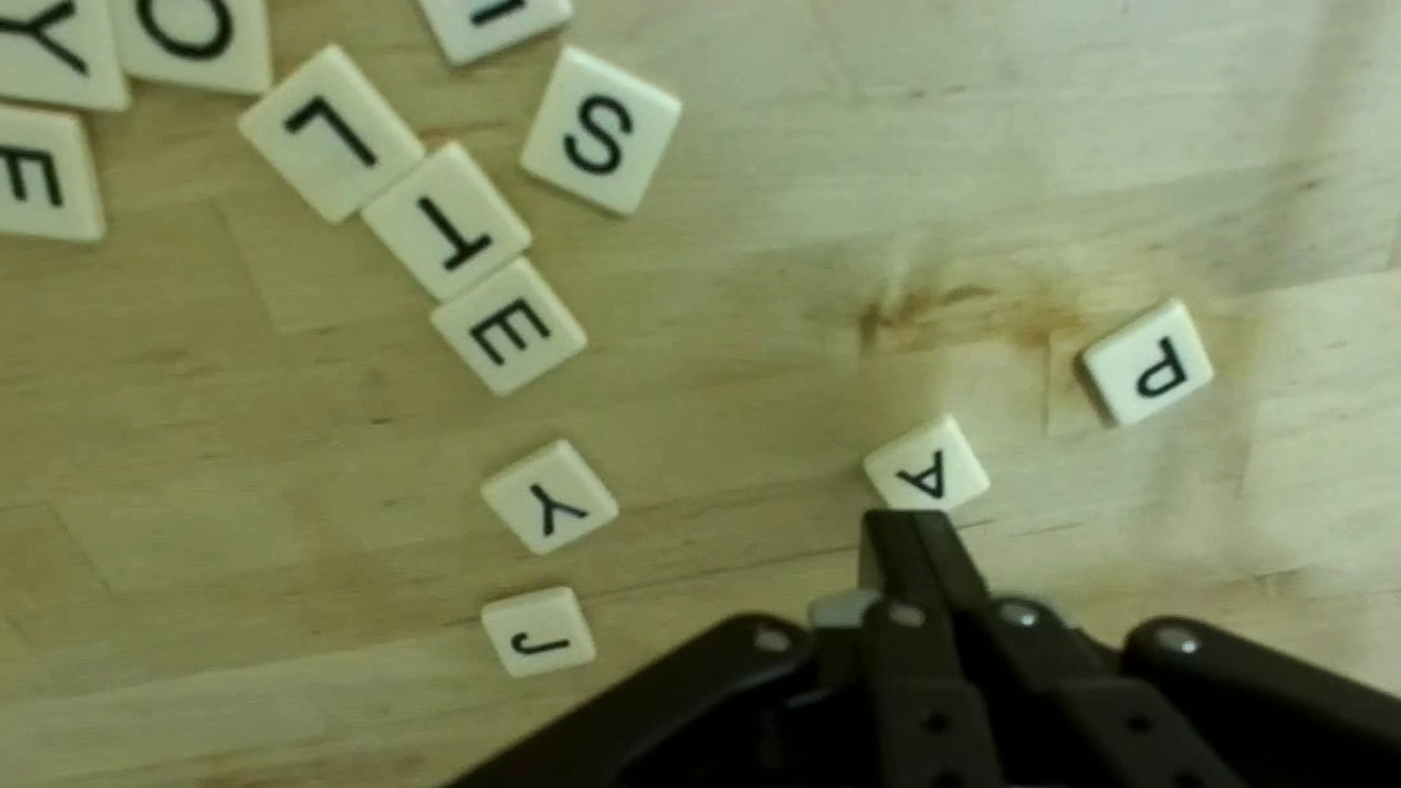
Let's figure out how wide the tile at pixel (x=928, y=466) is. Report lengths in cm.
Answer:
about 2.0 centimetres
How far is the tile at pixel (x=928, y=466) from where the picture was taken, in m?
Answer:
about 0.185 metres
